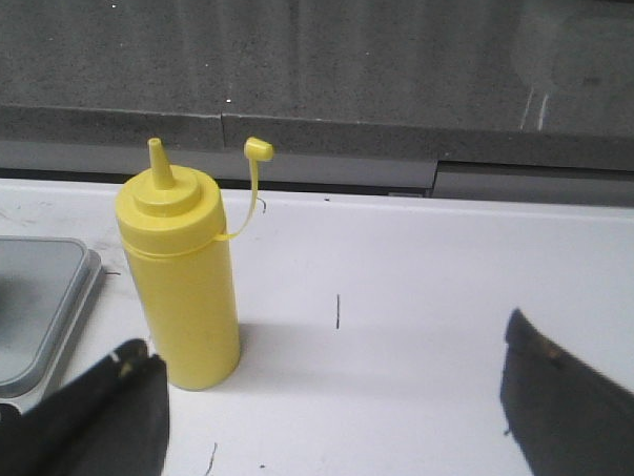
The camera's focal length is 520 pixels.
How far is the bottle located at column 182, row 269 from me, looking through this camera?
Estimated at 30.5 centimetres.

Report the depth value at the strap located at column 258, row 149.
The depth is 24.7 centimetres.

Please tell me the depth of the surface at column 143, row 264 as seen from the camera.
I'd estimate 30.1 centimetres.

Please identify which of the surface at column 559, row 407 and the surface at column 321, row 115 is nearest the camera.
That's the surface at column 559, row 407.

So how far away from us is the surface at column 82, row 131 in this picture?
I'd estimate 52.6 centimetres.

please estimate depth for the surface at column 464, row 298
Approximately 46.8 centimetres.

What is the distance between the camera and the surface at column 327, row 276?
Depth: 48.4 centimetres.

